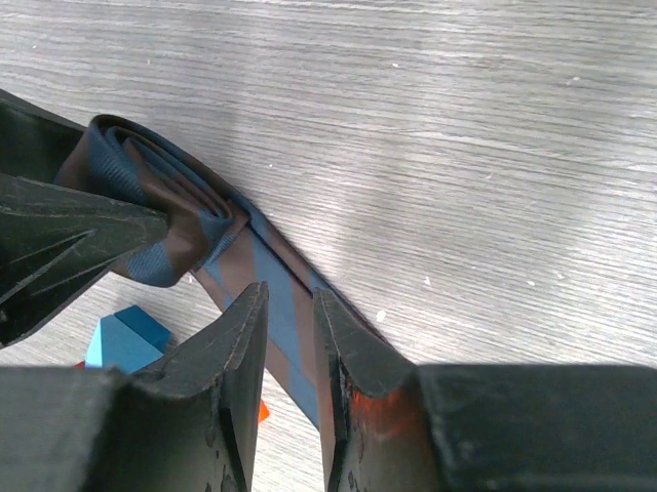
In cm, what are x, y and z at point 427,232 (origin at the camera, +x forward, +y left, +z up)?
(21.4, -4.6, 0.7)

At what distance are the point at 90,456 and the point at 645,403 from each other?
1.63 inches

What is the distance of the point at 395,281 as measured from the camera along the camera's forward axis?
22.3cm

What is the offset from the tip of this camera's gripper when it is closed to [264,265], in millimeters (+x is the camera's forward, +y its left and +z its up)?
(89, 21, 7)

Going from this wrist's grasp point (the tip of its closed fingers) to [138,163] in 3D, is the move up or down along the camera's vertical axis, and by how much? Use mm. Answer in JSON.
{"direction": "up", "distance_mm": 53}

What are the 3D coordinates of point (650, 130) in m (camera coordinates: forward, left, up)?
(0.182, -0.126, 0.045)

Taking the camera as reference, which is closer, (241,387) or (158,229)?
(241,387)

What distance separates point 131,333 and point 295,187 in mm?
130

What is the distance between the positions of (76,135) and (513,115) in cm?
19.3

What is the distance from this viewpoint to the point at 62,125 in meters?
0.185

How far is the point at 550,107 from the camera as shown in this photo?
191mm

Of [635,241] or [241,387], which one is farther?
[635,241]

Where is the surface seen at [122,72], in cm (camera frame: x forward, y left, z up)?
(25.3, 12.2, 10.3)

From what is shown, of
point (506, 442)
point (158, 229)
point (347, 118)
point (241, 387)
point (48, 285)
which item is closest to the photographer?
point (506, 442)

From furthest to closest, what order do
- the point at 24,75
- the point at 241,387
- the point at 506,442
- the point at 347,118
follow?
the point at 24,75, the point at 347,118, the point at 241,387, the point at 506,442

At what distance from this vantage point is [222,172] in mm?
243

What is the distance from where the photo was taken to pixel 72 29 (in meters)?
0.260

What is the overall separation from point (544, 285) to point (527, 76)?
0.296 feet

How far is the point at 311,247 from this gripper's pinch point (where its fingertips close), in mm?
87

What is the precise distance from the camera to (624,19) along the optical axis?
0.179 meters

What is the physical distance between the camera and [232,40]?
0.752 ft

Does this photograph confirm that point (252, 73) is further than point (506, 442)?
Yes

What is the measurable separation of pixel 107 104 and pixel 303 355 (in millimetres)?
190

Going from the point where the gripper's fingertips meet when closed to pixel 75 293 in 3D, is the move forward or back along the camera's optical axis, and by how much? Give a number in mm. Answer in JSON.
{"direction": "forward", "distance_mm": 22}

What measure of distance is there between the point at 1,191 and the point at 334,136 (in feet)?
0.472

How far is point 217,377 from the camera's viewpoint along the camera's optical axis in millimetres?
73

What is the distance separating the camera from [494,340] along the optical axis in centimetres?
21.3
